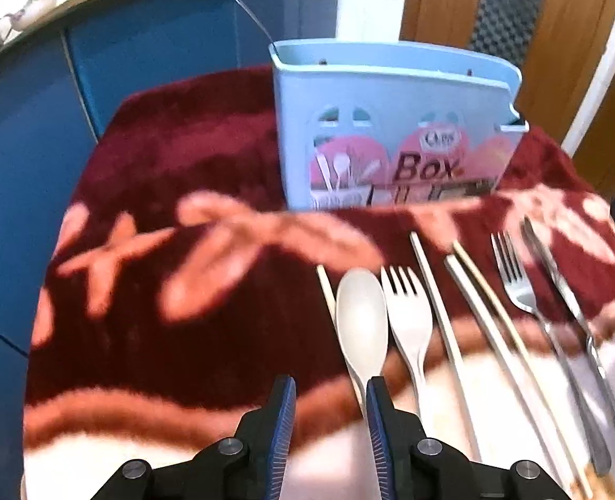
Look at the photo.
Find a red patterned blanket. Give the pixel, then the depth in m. (x=173, y=162), 0.276 m
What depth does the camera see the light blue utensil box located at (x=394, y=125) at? 0.184 m
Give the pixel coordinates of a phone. No phone visible
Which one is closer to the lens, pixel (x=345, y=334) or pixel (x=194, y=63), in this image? Pixel (x=345, y=334)
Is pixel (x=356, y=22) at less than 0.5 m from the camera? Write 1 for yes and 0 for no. 0
